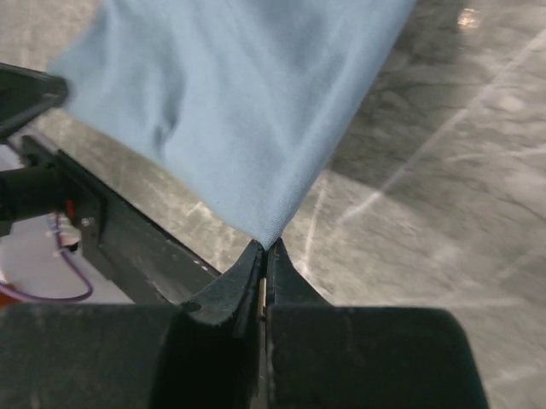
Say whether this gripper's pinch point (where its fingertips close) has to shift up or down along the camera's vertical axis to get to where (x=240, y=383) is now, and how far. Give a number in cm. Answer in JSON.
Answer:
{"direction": "down", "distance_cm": 1.7}

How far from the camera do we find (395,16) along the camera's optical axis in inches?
6.44

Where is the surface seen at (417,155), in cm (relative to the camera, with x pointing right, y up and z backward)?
(7.7, 2.6, -18.6)

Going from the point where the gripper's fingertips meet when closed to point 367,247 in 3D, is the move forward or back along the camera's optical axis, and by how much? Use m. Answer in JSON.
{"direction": "forward", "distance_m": 0.068}

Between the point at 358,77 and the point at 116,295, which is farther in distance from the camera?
the point at 116,295

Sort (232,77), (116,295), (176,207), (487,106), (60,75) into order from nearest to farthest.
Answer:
1. (487,106)
2. (232,77)
3. (60,75)
4. (176,207)
5. (116,295)

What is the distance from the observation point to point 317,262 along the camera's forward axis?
0.243m

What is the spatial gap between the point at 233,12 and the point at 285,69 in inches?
2.19

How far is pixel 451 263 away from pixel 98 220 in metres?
0.373

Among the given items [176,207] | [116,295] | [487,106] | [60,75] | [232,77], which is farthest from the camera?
[116,295]

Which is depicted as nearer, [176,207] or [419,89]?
[419,89]

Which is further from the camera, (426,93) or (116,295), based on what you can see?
(116,295)

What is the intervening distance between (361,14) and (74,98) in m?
0.214

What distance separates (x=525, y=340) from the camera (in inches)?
6.99

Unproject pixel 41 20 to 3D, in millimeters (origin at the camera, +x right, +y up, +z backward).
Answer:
(-271, 207, -376)

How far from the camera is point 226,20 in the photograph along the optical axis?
215mm

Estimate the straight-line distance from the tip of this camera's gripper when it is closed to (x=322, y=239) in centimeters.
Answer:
9.3

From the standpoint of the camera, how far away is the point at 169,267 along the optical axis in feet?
1.128

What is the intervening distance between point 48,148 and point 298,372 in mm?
527

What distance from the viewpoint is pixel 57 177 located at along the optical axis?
0.415m

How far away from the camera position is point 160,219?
340 millimetres

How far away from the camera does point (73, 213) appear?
42.8 centimetres

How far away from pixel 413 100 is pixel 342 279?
0.125m

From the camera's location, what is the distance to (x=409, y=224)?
0.198 meters

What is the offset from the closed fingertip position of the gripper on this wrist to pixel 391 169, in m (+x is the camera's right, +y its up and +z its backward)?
(0.070, 0.038, -0.047)

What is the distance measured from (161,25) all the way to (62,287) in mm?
468

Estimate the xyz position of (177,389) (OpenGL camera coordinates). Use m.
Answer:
(-0.011, -0.020, -0.035)
